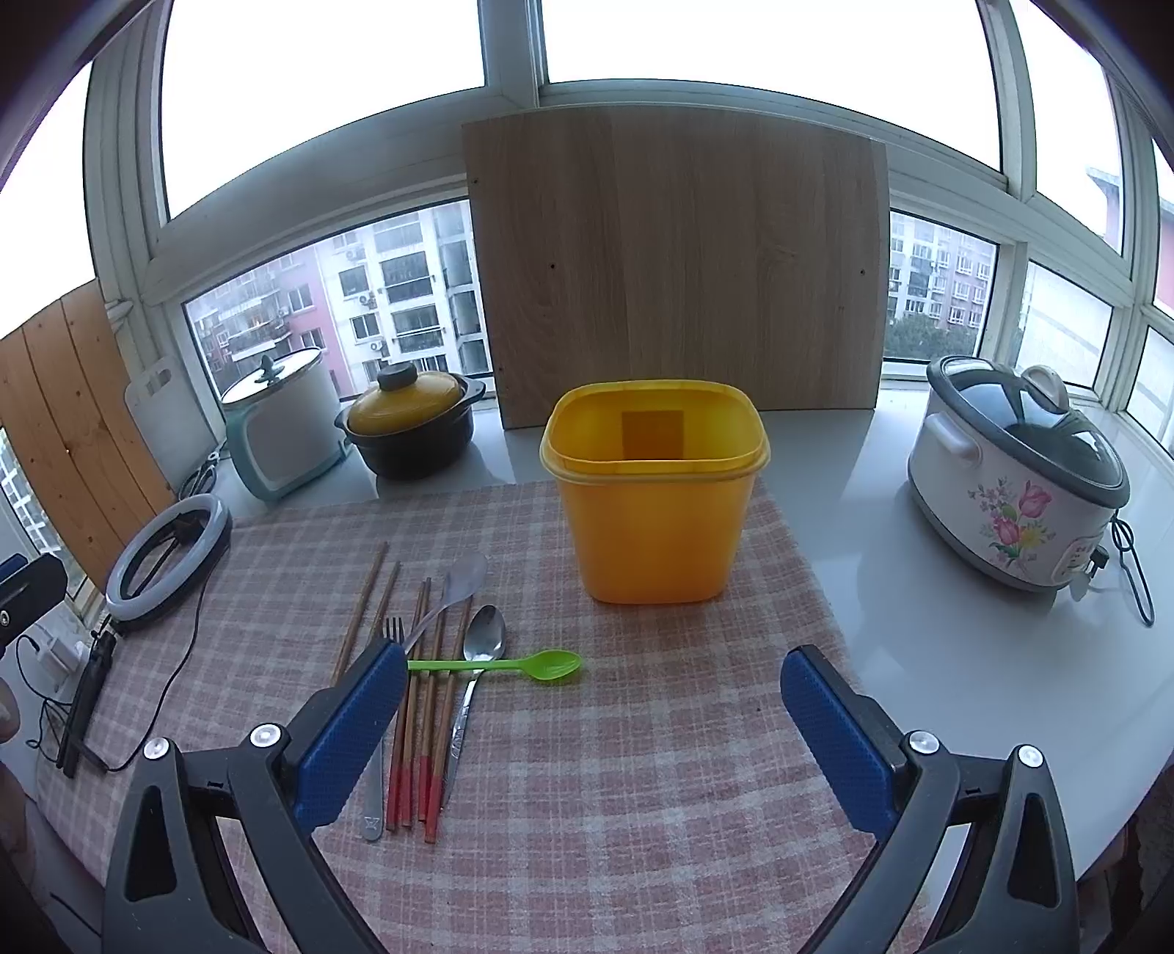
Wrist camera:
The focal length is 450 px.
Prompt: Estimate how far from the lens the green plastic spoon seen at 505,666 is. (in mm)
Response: About 310 millimeters from the camera.

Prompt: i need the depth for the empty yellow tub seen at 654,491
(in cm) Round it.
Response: Its depth is about 27 centimeters.

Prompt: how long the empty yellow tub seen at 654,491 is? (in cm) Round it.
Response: Looks like 17 centimeters.

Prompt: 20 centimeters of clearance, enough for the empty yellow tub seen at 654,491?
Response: yes

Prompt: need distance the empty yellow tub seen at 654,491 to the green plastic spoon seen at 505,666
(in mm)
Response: Around 165 millimeters, point to point.

